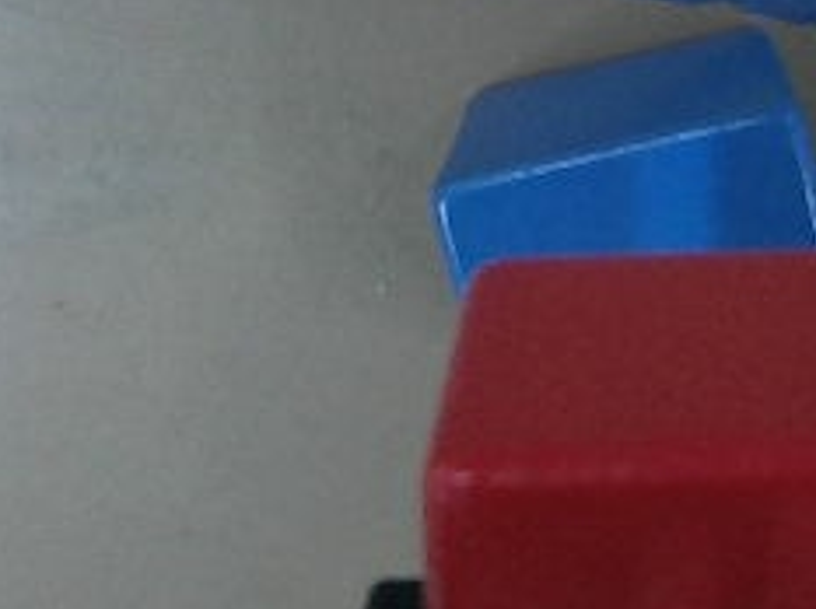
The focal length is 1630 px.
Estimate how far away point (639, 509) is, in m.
0.126
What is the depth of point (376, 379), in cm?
26.9
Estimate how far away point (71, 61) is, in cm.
25.7
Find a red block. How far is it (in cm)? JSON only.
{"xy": [737, 551], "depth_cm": 12.6}
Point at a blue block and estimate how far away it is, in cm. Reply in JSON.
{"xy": [628, 162], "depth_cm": 20.8}
